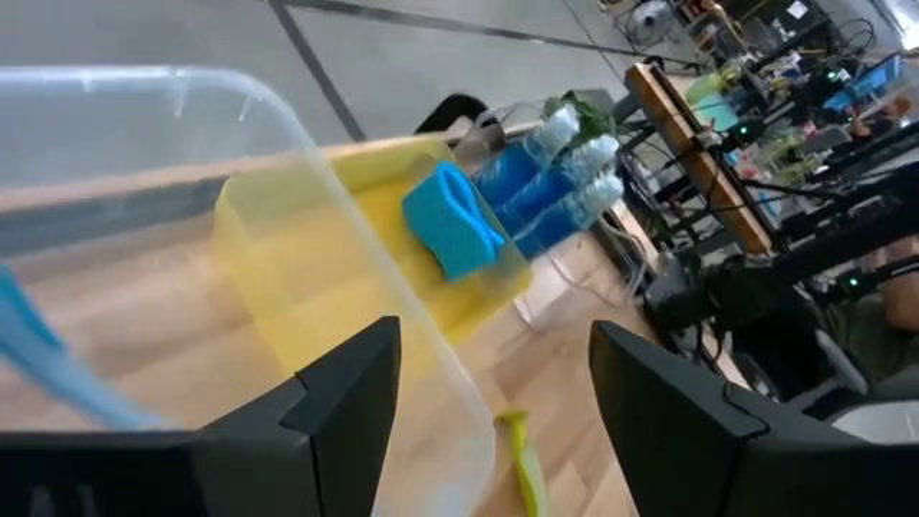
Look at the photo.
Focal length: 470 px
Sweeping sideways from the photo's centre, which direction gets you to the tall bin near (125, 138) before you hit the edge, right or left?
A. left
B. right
A
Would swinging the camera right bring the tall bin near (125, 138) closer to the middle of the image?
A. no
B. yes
A
